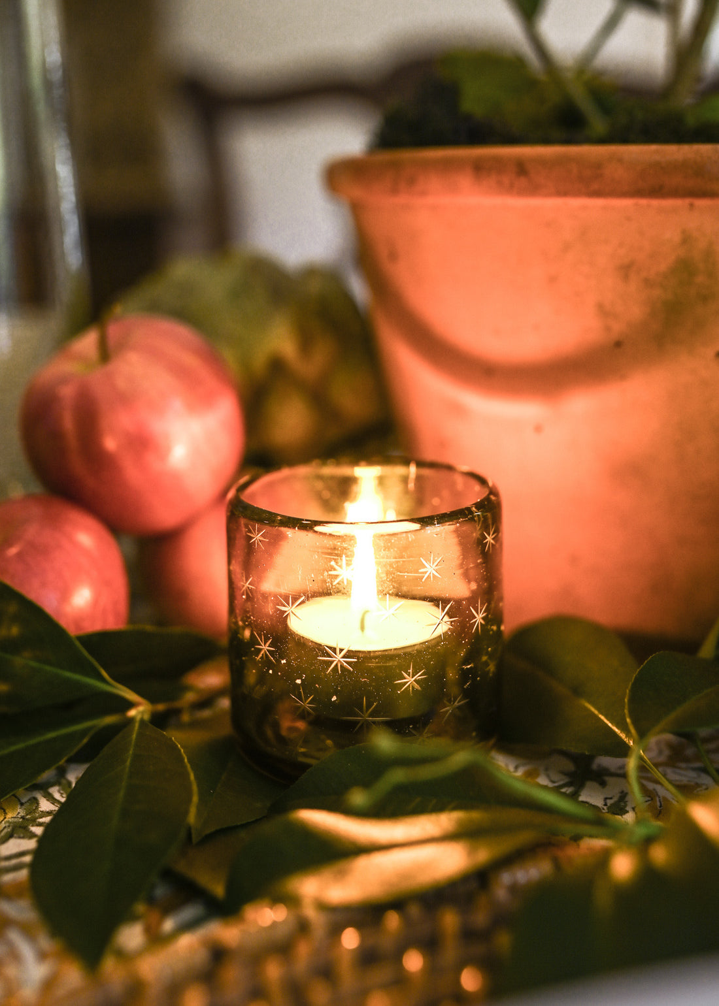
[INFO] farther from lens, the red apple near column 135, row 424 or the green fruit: green fruit
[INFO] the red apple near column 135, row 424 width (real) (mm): 62
